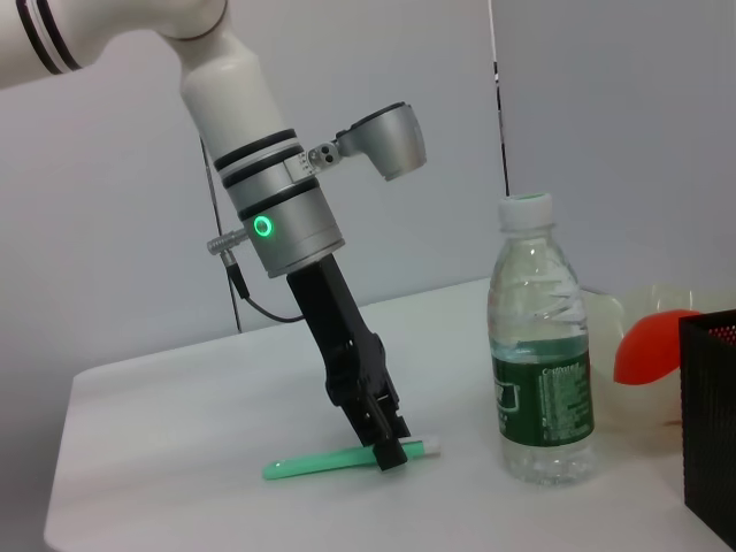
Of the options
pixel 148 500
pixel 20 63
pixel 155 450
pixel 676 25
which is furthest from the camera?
pixel 676 25

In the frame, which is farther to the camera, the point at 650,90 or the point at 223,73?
the point at 650,90

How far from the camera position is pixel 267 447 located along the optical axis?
1.784 feet

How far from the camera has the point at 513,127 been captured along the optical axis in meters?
0.931

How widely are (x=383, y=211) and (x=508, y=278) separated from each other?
52.4 cm

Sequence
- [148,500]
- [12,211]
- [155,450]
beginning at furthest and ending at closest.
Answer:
[12,211] → [155,450] → [148,500]

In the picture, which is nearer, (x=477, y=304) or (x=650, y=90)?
(x=650, y=90)

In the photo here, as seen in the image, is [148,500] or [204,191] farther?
[204,191]

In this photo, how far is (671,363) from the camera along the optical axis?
19.10 inches

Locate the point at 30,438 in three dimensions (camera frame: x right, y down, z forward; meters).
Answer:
(-0.414, 0.193, 0.843)

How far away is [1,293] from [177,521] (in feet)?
1.588

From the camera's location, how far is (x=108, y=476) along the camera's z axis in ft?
1.758

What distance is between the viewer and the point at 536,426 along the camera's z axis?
0.421 m

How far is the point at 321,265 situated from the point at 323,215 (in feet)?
0.102

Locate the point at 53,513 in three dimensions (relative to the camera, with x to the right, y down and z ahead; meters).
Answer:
(-0.225, 0.165, 0.490)

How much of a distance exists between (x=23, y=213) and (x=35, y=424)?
25.3 centimetres

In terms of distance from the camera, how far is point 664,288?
625 mm

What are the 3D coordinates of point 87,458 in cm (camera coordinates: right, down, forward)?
(-23.5, 14.7, 57.3)

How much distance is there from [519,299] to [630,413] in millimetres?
129

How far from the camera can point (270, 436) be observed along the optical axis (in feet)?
1.853

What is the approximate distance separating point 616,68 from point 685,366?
0.447 meters

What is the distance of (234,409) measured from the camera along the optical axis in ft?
2.078

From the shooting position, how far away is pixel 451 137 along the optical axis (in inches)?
36.88
